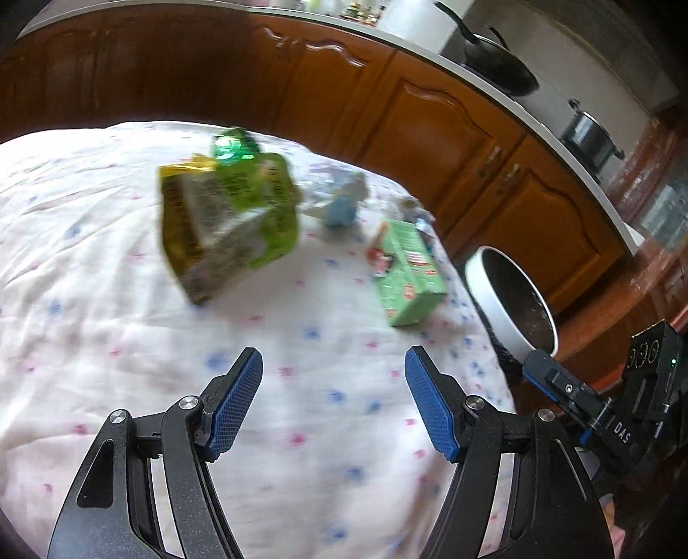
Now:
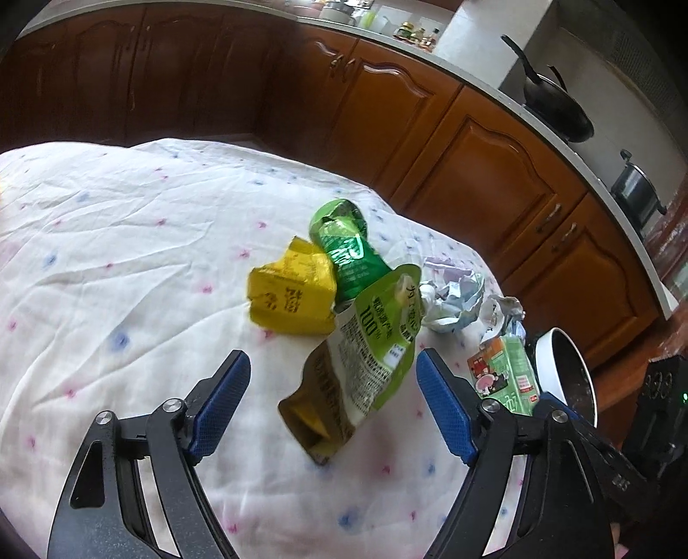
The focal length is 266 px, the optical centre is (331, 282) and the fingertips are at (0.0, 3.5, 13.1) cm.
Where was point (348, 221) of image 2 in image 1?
[235, 138]
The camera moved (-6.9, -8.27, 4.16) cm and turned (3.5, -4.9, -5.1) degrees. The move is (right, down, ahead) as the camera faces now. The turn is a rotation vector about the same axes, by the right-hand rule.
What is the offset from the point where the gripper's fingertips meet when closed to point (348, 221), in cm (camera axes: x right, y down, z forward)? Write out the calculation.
In image 1: (235, 138)
Lens distortion: too large to triangulate
Depth: about 17.4 cm
Right of the camera = (x - centre x) * depth / focal length = (348 - 331) * 17.4 / 266 = 1.1 cm
Down from the camera = (y - centre y) * depth / focal length = (221 - 282) * 17.4 / 266 = -4.0 cm
From the fingertips = (right, down, depth) - fingertips = (1.1, -4.0, 17.4) - (0.0, 3.5, 13.1) = (1.1, -7.5, 4.3) cm
Is that point where the fingertips would close? no
